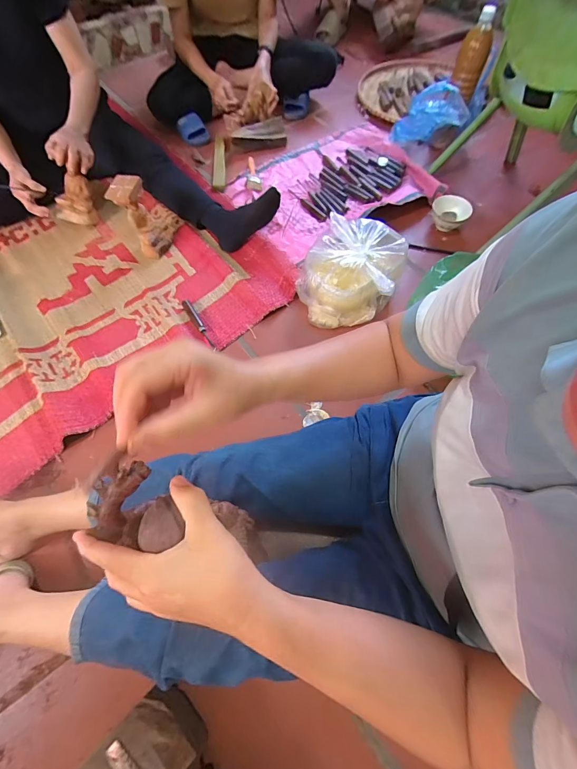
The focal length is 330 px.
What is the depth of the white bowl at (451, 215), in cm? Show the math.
Edge pixels: (430, 213), (472, 213)
True size ≈ 11.9 cm
Size in pixels = 472 - 430 = 42 px
Distance = focal length × true size / size in pixels = 330 × 11.9 / 42 = 93.5 cm
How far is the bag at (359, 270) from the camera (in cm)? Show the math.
Edge pixels: (378, 220), (318, 327)
True size ≈ 30.2 cm
Size in pixels = √((378 - 318)² + (327 - 220)²) = 123 px
Distance = focal length × true size / size in pixels = 330 × 30.2 / 123 = 81.0 cm
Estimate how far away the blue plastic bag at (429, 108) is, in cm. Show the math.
Edge pixels: (389, 136), (464, 101)
True size ≈ 25.1 cm
Size in pixels = √((464 - 389)² + (136 - 101)²) = 83 px
Distance = focal length × true size / size in pixels = 330 × 25.1 / 83 = 99.8 cm
